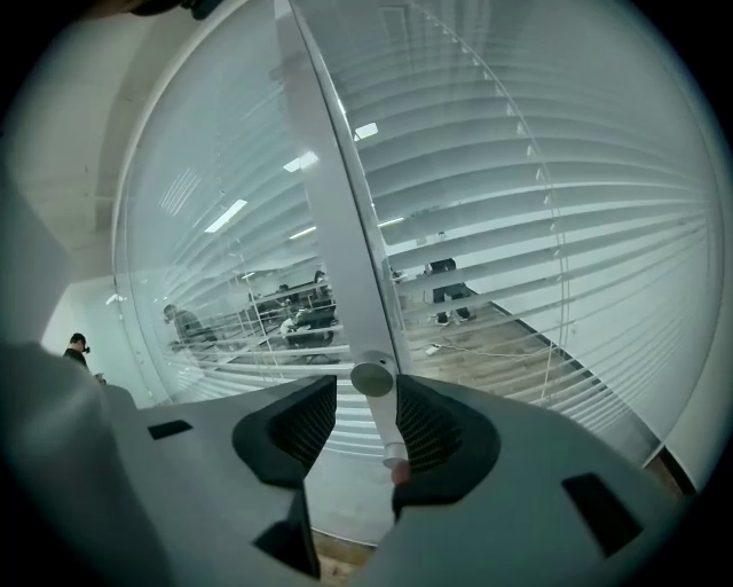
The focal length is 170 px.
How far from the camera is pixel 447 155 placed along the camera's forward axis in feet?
0.311

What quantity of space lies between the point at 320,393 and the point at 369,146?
0.163m

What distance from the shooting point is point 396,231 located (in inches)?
4.58

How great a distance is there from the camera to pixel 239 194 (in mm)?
155

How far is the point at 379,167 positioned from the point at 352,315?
10.5cm

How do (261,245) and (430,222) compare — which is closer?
(430,222)

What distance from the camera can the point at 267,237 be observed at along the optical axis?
167 mm

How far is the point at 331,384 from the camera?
0.096 meters

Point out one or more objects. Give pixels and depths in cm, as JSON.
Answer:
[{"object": "round knob", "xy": [372, 377], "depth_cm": 10.8}]

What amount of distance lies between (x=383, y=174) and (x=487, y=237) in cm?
8.4

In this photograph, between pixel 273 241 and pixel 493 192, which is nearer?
pixel 493 192

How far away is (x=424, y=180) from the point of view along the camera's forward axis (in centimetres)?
10.2

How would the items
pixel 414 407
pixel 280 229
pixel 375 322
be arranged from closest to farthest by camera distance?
pixel 414 407 < pixel 375 322 < pixel 280 229

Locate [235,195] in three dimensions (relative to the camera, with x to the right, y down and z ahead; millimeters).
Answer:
(-149, -110, 157)

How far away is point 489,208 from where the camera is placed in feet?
0.324

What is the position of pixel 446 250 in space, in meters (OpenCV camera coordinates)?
(0.055, -0.027, 0.109)

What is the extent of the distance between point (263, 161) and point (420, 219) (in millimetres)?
168

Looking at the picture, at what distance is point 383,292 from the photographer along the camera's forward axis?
0.113 m
